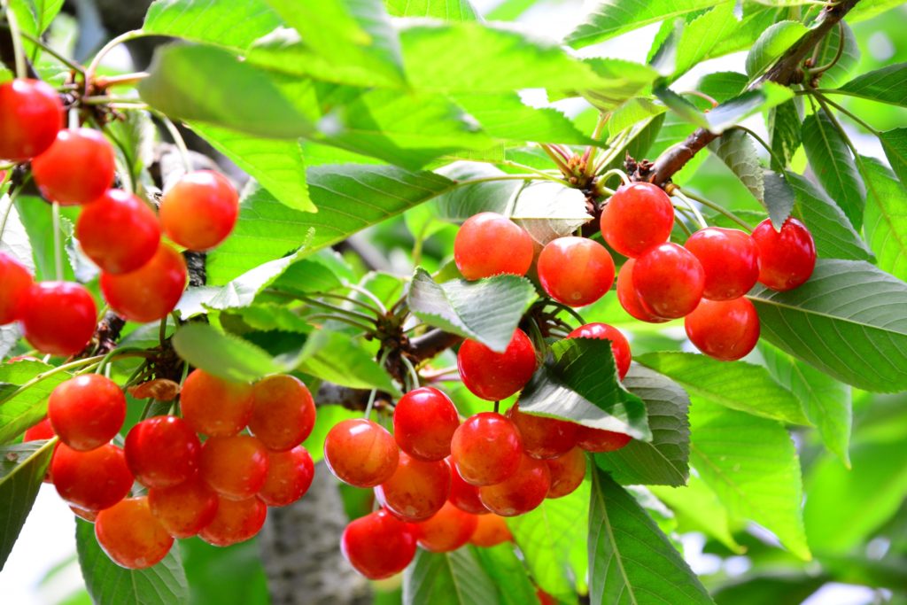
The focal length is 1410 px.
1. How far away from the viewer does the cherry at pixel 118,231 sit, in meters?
Close to 0.349 meters.
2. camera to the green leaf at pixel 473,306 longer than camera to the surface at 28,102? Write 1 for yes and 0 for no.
1
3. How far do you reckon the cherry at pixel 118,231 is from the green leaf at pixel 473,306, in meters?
About 0.104 meters.
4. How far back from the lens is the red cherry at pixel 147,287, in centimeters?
Somewhere near 36.4 centimeters.
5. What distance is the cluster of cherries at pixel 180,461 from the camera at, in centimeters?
The cluster of cherries at pixel 180,461 sits about 40.6 centimeters away.
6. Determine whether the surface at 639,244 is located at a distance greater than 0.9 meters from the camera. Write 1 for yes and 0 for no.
0
